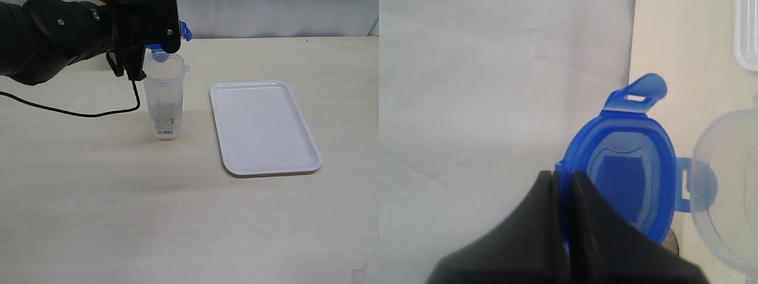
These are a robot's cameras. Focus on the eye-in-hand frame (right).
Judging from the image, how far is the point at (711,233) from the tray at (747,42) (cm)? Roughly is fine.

22 centimetres

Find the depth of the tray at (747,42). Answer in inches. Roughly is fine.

12 inches

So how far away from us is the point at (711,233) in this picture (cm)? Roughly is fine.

35 centimetres

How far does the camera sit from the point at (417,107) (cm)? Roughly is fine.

40 centimetres

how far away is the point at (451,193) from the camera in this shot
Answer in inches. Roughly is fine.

16 inches

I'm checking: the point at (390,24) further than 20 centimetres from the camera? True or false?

true

